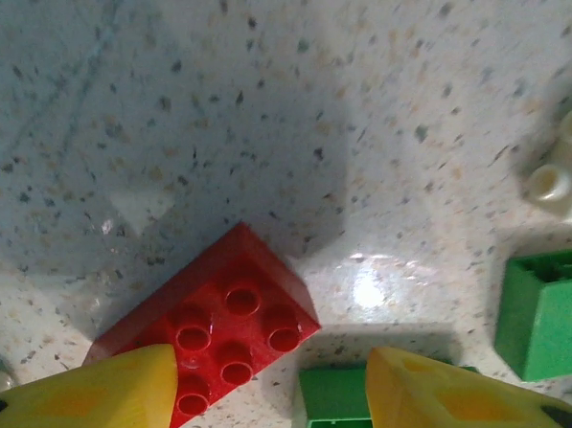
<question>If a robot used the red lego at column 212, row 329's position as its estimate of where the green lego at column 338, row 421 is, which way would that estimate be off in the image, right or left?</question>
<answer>Left</answer>
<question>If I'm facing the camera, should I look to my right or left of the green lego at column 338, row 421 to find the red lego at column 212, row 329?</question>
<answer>Right</answer>
